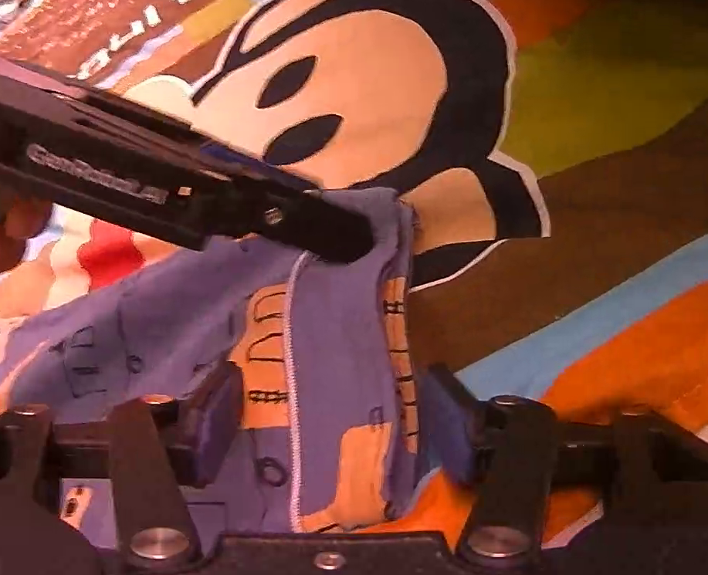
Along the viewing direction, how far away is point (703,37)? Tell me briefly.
Approximately 19.1cm.
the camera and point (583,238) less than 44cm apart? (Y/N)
Y
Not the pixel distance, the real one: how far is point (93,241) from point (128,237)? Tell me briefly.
About 4.1cm apart.
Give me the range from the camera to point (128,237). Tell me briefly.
About 31.5cm from the camera.
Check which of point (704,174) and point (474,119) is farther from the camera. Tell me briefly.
The more distant is point (474,119).
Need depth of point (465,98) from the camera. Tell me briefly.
Estimated at 24.7cm.
